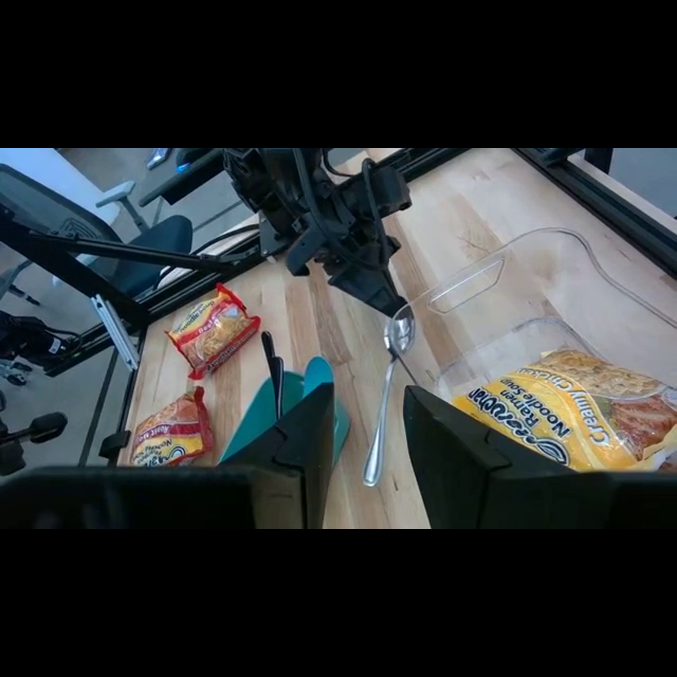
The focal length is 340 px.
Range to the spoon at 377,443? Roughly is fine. 354mm
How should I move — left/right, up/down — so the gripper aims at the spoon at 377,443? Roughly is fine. Right by 29mm, then down by 169mm
